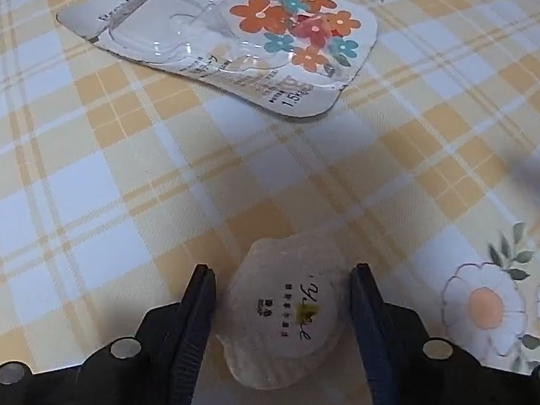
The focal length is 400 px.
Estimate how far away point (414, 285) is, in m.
0.135
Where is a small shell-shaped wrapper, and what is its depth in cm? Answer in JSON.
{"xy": [281, 327], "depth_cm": 10.9}
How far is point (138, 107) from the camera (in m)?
0.170
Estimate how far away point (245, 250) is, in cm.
13.8
